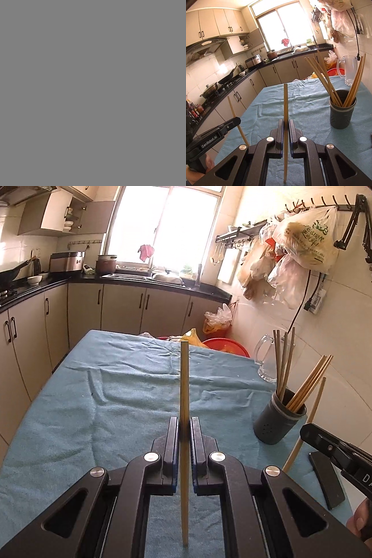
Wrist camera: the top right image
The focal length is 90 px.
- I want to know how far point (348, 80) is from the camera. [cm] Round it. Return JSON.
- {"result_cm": 35}
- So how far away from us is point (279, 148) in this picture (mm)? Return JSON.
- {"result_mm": 65}
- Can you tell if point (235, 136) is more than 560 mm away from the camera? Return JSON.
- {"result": false}
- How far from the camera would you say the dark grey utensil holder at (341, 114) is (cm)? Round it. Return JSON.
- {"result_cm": 18}
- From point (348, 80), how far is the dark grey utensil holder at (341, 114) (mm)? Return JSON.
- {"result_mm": 297}
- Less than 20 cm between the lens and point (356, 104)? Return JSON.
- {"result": false}
